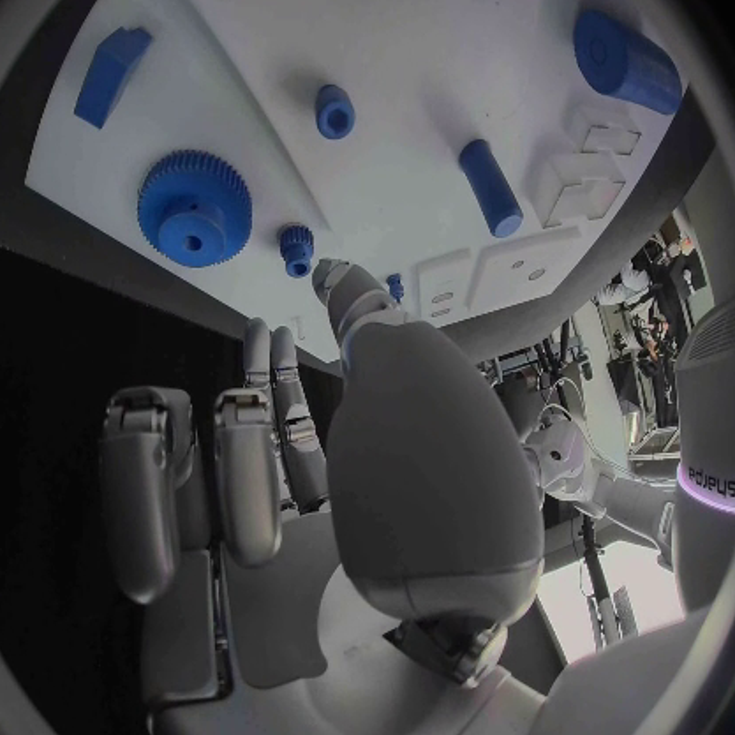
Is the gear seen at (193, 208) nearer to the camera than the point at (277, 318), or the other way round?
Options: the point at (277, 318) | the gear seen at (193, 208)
the gear seen at (193, 208)
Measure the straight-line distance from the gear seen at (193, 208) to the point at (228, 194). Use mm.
18 millimetres
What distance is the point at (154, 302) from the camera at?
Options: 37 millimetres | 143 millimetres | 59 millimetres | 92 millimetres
143 millimetres
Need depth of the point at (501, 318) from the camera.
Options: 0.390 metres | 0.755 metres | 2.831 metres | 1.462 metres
0.390 metres
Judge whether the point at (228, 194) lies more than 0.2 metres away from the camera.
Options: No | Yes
No
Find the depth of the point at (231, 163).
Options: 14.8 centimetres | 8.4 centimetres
8.4 centimetres
